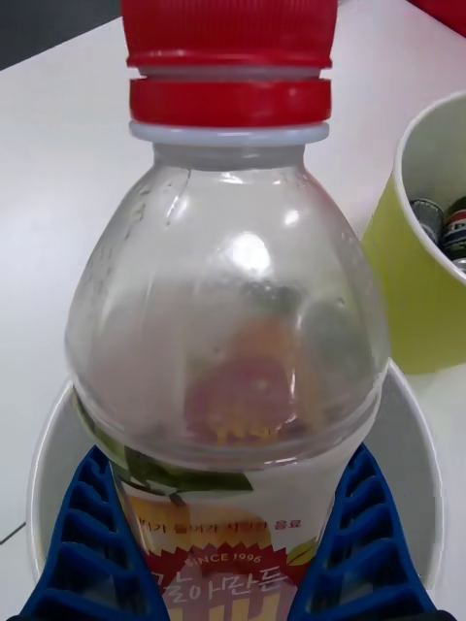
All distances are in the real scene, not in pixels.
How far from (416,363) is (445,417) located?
89 millimetres

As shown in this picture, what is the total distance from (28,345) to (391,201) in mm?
355

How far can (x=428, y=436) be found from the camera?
0.201 metres

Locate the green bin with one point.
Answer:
[417,291]

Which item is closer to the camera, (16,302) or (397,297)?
(397,297)

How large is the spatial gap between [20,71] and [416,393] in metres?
0.682

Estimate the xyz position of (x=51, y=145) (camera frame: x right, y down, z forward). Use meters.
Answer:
(-0.231, -0.216, 0.487)

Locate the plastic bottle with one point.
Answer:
(228, 320)

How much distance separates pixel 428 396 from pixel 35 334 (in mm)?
433

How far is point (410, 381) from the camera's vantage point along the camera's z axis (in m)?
0.440

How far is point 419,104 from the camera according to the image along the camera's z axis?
23.88 inches

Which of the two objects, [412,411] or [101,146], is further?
[101,146]

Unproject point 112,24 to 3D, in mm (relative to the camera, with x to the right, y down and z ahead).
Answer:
(-187, -450, 590)

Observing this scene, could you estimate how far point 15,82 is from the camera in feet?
1.735

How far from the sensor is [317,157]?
0.558 m

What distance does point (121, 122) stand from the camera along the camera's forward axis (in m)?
0.509

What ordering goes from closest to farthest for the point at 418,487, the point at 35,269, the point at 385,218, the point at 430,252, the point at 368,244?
the point at 418,487
the point at 430,252
the point at 385,218
the point at 368,244
the point at 35,269

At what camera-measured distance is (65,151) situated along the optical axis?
48.3cm

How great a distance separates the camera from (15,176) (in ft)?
1.522
